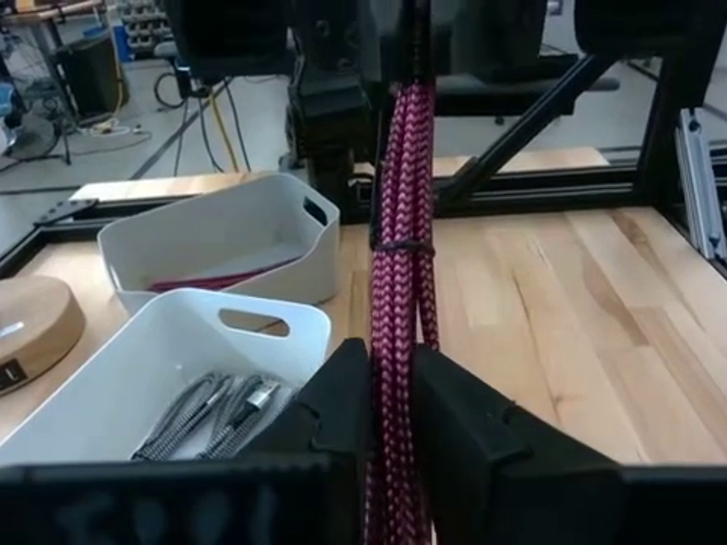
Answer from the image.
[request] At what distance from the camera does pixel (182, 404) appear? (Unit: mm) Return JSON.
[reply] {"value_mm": 346}
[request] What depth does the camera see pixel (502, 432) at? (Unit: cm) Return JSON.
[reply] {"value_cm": 6.6}
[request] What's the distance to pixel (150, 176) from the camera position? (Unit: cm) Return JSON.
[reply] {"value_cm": 300.7}
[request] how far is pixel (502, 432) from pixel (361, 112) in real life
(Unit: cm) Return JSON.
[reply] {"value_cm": 46.7}
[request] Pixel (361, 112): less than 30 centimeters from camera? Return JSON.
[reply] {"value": false}
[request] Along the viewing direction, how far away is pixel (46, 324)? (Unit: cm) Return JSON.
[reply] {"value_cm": 40.7}
